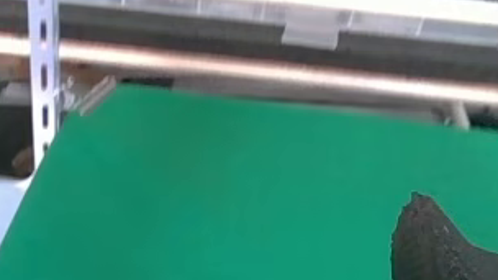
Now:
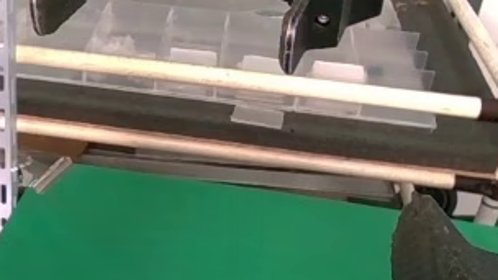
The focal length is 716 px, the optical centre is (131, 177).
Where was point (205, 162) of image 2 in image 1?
[253, 87]
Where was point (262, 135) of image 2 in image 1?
[316, 55]
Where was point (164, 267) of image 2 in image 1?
[222, 188]
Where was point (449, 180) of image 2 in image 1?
out of view
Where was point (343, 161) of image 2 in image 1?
[403, 81]
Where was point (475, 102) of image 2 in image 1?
out of view
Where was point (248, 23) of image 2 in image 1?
out of view
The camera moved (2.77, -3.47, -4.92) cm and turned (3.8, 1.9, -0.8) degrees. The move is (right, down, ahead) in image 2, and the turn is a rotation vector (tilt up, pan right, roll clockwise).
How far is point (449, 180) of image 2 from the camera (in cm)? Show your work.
Same point in image 1: out of view, so can't triangulate
Depth by eye ≈ 97.5 cm
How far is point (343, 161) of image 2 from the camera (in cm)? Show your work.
Same point in image 1: (403, 81)
Lens distortion: small
With the camera's turn undone = (403, 81) rotated by (-3.8, -1.9, 0.8) degrees = (375, 133)
Shift in x = 375 - 343 = 32 px
Pixels from centre = 375 - 131 = 244 px
Depth = (focal length · move right - pixels from centre · move ahead) / shift = (716 · 2.77 - 244 · (-4.92)) / 32 = (1983.32 - (-1200.48)) / 32 = 3183.8 / 32 = 99.5 cm
